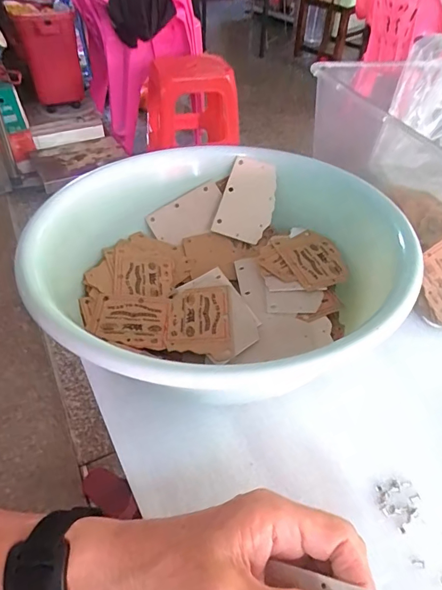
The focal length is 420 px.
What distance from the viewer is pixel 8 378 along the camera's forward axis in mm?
1192

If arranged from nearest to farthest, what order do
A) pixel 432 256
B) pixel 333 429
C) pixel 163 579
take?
1. pixel 163 579
2. pixel 333 429
3. pixel 432 256

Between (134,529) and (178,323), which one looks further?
(178,323)

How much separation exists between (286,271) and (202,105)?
71.38 inches

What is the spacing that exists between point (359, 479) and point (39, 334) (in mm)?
1221

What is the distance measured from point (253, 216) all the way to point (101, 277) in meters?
0.167

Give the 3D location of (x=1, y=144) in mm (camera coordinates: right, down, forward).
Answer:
(-1028, -704, 1957)

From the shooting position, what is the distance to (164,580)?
0.632 feet

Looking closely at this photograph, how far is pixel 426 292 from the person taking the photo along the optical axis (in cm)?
38.3

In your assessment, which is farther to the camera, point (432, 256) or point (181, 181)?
point (181, 181)

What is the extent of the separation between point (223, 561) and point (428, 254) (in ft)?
1.026

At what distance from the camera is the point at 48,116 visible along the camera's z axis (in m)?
1.921

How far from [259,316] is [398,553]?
0.187m

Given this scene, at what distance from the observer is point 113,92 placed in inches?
81.12

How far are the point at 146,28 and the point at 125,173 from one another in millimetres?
1574

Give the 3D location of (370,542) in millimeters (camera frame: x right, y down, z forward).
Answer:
(94, 155, 262)

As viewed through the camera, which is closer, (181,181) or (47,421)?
(181,181)

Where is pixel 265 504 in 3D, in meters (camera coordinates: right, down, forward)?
(0.022, 0.105, 0.210)

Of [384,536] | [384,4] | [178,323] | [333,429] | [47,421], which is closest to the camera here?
[384,536]

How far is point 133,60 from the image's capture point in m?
1.843

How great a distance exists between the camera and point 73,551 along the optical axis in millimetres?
220

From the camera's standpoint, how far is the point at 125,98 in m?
2.110

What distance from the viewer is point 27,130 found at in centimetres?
192.2
